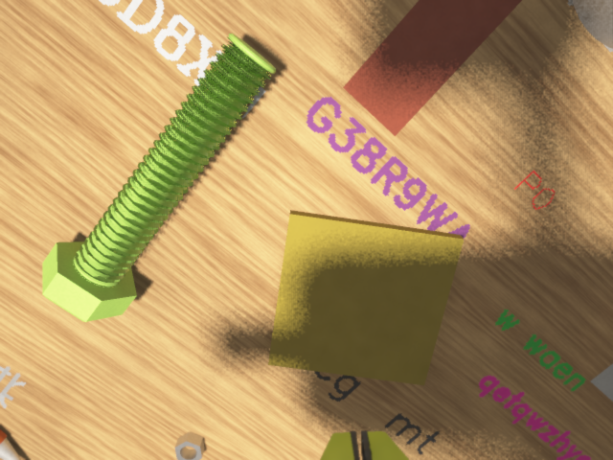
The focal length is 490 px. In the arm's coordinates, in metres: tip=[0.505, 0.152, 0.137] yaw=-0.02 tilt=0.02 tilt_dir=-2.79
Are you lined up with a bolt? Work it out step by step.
Bolt: at (153, 190)
Where the gripper would land: (341, 304)
Gap right in the image ≈ -0.053 m
Gap up in the image ≈ 0.045 m
Image right, in the arm's axes = (cos(yaw), sin(yaw)) = (cos(-0.02), sin(-0.02)) = (1.000, -0.020)
Image up, in the arm's axes = (-sin(yaw), cos(yaw)) = (0.020, 1.000)
Move = gap right · image right + gap up · image up = -0.053 · (1.000, -0.020) + 0.045 · (0.020, 1.000) = (-0.052, 0.046) m
Goal = tip + move = (0.505, 0.152) + (-0.052, 0.046) = (0.453, 0.198) m
Distance to move = √((-0.052)² + 0.046²) = 0.069 m
Lined up (within 0.02 m)? 0.069 ≥ 0.02, so no
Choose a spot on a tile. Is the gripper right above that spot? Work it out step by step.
Tile: at (361, 297)
Where the gripper would land: (341, 304)
Gap right in the image ≈ 0.007 m
Gap up in the image ≈ 0.003 m
Image right, in the arm's axes = (cos(yaw), sin(yaw)) = (cos(-0.02), sin(-0.02)) = (1.000, -0.020)
Image up, in the arm's axes = (-sin(yaw), cos(yaw)) = (0.020, 1.000)
Move = gap right · image right + gap up · image up = 0.007 · (1.000, -0.020) + 0.003 · (0.020, 1.000) = (0.007, 0.003) m
Goal = tip + move = (0.505, 0.152) + (0.007, 0.003) = (0.512, 0.155) m
Distance to move = √(0.007² + 0.003²) = 0.008 m
Lined up (within 0.02 m)? 0.008 < 0.02, so yes
